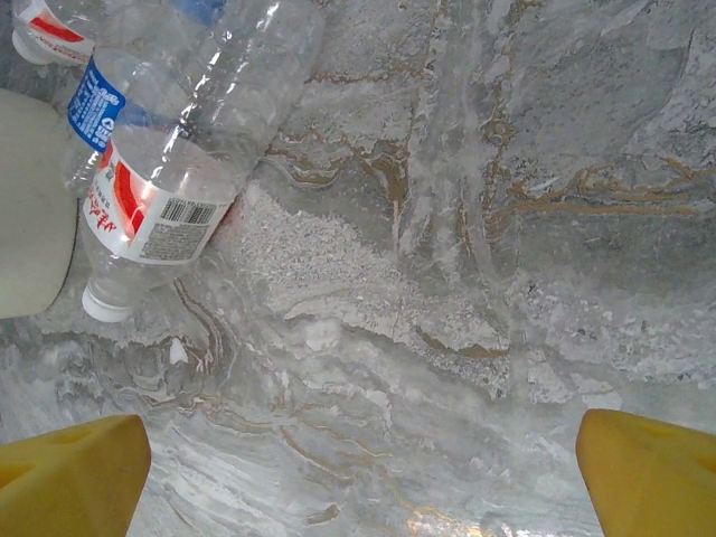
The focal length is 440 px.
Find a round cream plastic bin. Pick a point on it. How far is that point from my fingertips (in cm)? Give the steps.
Where the fingertips would meet: pixel (364, 434), depth: about 9.3 cm
Round cream plastic bin: pixel (38, 213), depth: about 37.6 cm
Forward = object depth - fingertip depth = 37.6 - 9.3 = 28.3 cm
Right of the fingertips: about -28.0 cm
Down from the fingertips: about -8.4 cm
Total distance = sqrt(forward^2 + right^2 + down^2) = sqrt(28.3^2 + (-28.0)^2 + (-8.4)^2) = 40.7 cm
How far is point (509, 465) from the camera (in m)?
0.166
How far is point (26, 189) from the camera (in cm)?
36.8
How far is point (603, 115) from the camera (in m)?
0.147
